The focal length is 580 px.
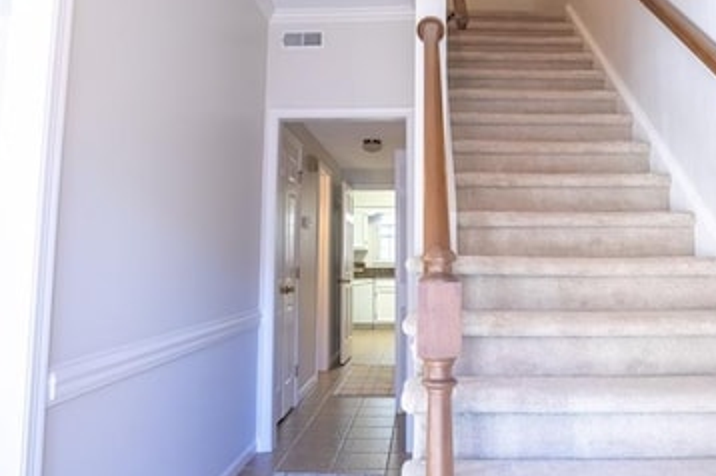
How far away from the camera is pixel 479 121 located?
300cm

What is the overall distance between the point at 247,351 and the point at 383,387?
243 cm

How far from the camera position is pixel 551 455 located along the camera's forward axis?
1.65 meters

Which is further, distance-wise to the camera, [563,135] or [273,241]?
[273,241]

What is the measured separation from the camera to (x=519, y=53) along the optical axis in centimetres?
370

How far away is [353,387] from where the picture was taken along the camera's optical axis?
5.92 m

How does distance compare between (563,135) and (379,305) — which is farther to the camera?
(379,305)

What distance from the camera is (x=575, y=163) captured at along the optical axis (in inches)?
108

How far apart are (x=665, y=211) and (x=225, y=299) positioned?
231 cm

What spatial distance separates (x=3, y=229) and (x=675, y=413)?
6.49 feet

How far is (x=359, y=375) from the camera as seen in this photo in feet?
21.5

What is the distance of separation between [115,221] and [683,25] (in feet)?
7.43

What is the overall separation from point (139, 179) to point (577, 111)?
7.52 ft

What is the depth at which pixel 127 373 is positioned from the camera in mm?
2256

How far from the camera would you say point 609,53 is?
3.28m

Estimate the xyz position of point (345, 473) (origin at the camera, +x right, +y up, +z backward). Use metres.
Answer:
(-0.05, -1.37, -3.57)

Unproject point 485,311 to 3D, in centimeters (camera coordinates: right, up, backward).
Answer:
(46, -26, -206)

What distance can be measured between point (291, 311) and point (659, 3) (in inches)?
139

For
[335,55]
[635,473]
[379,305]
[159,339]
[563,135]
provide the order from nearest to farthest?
[635,473], [159,339], [563,135], [335,55], [379,305]

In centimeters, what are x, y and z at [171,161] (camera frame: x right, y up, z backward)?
(-80, 35, -258)

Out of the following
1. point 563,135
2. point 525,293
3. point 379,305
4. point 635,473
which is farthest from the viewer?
point 379,305

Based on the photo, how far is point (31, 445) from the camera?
5.71ft

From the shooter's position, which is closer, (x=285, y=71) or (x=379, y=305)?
(x=285, y=71)
